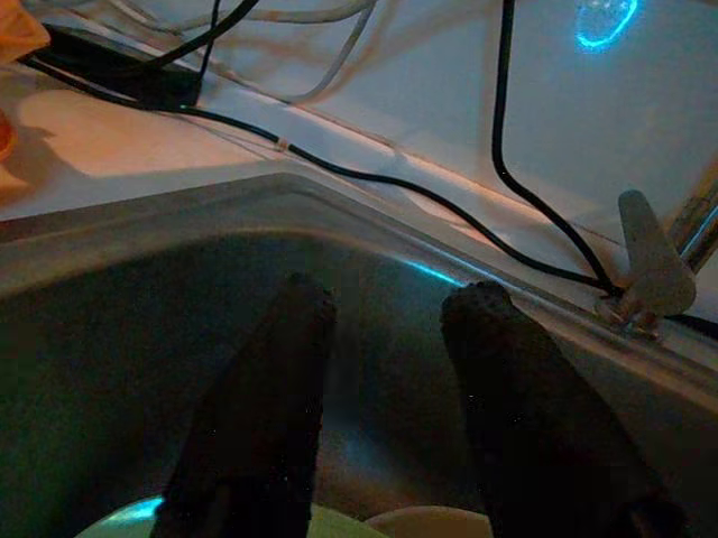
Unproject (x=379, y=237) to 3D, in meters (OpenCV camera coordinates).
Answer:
(0.013, -0.018, 0.303)

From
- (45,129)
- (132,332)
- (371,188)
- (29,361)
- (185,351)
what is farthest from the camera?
(371,188)

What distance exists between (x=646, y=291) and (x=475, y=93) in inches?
7.19

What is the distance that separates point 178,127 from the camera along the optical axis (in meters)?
0.364

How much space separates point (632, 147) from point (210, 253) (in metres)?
0.280

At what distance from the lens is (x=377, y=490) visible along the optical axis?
0.317 m

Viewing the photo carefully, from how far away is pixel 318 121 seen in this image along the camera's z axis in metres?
0.396

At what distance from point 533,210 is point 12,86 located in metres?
0.388

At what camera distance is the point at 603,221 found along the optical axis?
0.329 metres

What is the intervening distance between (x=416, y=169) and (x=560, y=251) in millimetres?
128

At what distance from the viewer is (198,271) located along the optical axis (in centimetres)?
23.1

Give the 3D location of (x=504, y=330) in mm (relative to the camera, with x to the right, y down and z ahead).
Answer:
(25, 11, 78)

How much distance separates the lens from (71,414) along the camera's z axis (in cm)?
18.8

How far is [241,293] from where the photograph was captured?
0.855ft

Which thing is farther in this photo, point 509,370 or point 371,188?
point 371,188

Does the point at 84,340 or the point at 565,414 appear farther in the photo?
the point at 84,340

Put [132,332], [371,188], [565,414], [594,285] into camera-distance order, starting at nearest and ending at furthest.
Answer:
[565,414]
[132,332]
[594,285]
[371,188]

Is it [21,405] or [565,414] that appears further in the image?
[21,405]

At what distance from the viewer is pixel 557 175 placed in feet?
1.089

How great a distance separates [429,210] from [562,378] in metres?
0.305

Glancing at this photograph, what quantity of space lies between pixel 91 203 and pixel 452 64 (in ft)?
0.855

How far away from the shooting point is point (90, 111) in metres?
0.331

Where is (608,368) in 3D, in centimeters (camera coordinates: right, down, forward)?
(14.5, 6.0, 26.4)
